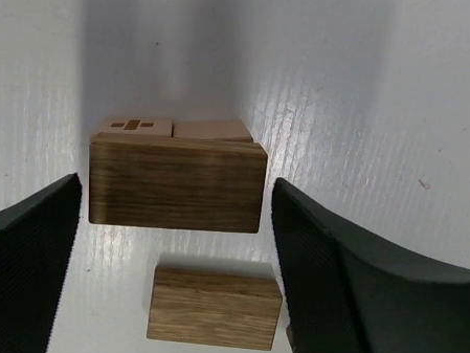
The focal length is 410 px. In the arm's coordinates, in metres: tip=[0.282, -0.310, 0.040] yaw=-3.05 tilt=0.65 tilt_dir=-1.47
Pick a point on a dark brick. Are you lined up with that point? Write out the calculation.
Dark brick: at (176, 194)
Spot straight below the gripper: (173, 184)
Offset right in the picture ≈ 0.002 m
Offset up in the picture ≈ 0.001 m
Picture right, in the arm's axes = (cos(yaw), sin(yaw)) = (cos(-3.05), sin(-3.05)) = (-0.996, -0.091)
Picture up, in the arm's axes = (-sin(yaw), cos(yaw)) = (0.091, -0.996)
Move = offset right · picture right + offset up · picture up = 0.002 · (-0.996, -0.091) + 0.001 · (0.091, -0.996) = (-0.002, -0.001) m
Goal = tip + move = (0.282, -0.310) + (-0.002, -0.001) = (0.280, -0.311) m
Distance to move = √((-0.002)² + (-0.001)²) = 0.002 m
Lined up (within 0.02 m)? 0.002 < 0.02, so yes
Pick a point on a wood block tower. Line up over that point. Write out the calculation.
Wood block tower: at (176, 156)
Spot straight below the gripper: (173, 184)
Offset right in the picture ≈ 0.002 m
Offset up in the picture ≈ 0.014 m
Picture right, in the arm's axes = (cos(yaw), sin(yaw)) = (cos(-3.05), sin(-3.05)) = (-0.996, -0.091)
Picture up, in the arm's axes = (-sin(yaw), cos(yaw)) = (0.091, -0.996)
Move = offset right · picture right + offset up · picture up = 0.002 · (-0.996, -0.091) + 0.014 · (0.091, -0.996) = (-0.001, -0.014) m
Goal = tip + move = (0.282, -0.310) + (-0.001, -0.014) = (0.281, -0.324) m
Distance to move = √((-0.001)² + (-0.014)²) = 0.014 m
Lined up to begin with (within 0.02 m)? 0.014 < 0.02, so yes
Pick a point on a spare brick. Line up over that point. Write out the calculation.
Spare brick: at (215, 306)
Spot straight below the gripper: (173, 184)
Offset right in the picture ≈ 0.018 m
Offset up in the picture ≈ -0.065 m
Picture right, in the arm's axes = (cos(yaw), sin(yaw)) = (cos(-3.05), sin(-3.05)) = (-0.996, -0.091)
Picture up, in the arm's axes = (-sin(yaw), cos(yaw)) = (0.091, -0.996)
Move = offset right · picture right + offset up · picture up = 0.018 · (-0.996, -0.091) + (-0.065) · (0.091, -0.996) = (-0.024, 0.063) m
Goal = tip + move = (0.282, -0.310) + (-0.024, 0.063) = (0.258, -0.247) m
Distance to move = √((-0.024)² + 0.063²) = 0.067 m
Lined up to begin with (within 0.02 m)? 0.067 ≥ 0.02, so no
